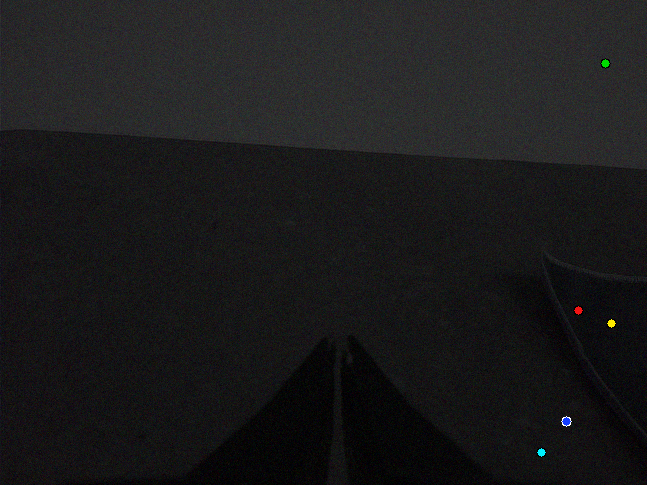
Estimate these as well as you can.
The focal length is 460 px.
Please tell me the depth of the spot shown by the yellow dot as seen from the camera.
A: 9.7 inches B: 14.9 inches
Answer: B
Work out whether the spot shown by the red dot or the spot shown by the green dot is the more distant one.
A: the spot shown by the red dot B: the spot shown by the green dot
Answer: B
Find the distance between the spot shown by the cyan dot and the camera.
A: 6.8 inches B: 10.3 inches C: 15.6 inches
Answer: B
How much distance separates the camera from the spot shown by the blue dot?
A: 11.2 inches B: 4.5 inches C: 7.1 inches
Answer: A
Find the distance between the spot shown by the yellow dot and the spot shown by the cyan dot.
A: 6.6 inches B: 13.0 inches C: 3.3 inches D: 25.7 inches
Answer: A
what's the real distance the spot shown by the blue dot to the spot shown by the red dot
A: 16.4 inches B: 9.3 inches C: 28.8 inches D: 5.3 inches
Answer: D
